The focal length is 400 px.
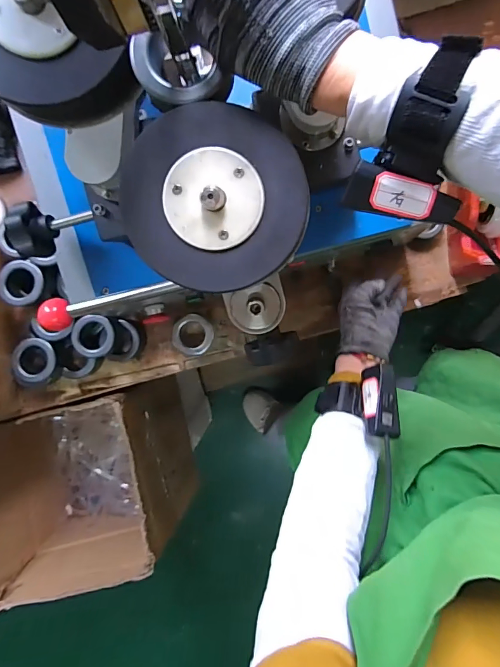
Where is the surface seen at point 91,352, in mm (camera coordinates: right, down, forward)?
(-245, 23, 655)

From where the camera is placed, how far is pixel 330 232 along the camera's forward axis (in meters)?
0.490

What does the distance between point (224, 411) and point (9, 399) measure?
0.704 m

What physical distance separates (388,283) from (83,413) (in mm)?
769

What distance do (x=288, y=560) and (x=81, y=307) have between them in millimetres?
300

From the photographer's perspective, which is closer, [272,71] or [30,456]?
[272,71]

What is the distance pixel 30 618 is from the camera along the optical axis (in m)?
1.844

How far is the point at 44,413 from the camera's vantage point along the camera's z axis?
0.749 metres

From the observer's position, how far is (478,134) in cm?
18.3

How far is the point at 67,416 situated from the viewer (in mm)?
982

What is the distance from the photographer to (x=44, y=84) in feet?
0.873

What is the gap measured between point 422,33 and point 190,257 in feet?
2.202

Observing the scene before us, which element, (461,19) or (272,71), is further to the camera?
(461,19)

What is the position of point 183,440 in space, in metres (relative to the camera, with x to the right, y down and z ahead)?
(-0.151, 0.241, 0.989)

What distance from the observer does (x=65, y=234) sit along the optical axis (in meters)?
0.504

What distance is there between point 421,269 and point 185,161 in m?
0.522

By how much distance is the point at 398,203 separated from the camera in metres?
0.233

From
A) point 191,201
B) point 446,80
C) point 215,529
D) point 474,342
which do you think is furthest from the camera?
point 215,529

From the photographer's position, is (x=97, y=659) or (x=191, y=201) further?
(x=97, y=659)

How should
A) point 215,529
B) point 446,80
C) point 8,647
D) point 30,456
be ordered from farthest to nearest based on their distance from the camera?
point 8,647
point 215,529
point 30,456
point 446,80

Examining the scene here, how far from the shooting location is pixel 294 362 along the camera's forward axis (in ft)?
4.027

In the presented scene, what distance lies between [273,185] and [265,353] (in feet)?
0.718

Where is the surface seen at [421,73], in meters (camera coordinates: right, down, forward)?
(0.092, -0.139, 0.189)
